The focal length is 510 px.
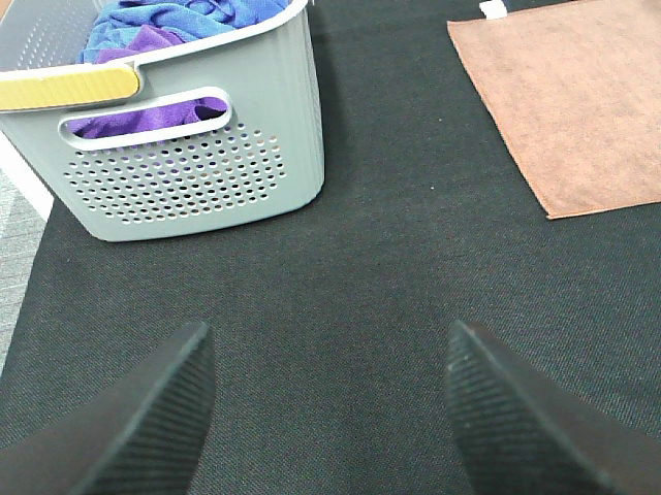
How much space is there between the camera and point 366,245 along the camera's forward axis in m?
0.442

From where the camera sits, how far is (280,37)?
33.9 cm

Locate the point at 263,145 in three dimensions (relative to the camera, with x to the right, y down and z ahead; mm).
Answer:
(-51, -63, 402)

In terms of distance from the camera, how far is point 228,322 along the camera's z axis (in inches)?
16.12

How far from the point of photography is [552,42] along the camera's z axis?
23.52 inches

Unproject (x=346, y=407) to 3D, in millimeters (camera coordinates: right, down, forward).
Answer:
(12, 127, 355)

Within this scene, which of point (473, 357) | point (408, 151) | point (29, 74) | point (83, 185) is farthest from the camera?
point (408, 151)

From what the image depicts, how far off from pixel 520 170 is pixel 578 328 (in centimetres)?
16.3

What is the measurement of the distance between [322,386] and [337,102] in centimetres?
32.7

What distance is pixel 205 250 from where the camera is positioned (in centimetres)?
45.9

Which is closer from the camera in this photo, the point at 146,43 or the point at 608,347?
the point at 608,347

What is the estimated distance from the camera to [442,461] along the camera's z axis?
326 millimetres

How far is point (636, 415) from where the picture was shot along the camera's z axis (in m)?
0.331

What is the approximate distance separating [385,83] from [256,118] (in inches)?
9.89

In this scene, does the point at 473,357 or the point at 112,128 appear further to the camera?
the point at 112,128

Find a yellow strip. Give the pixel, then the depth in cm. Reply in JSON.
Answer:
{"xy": [67, 89], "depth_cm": 33.0}

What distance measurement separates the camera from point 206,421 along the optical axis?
0.117 m

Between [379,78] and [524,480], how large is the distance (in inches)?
21.72
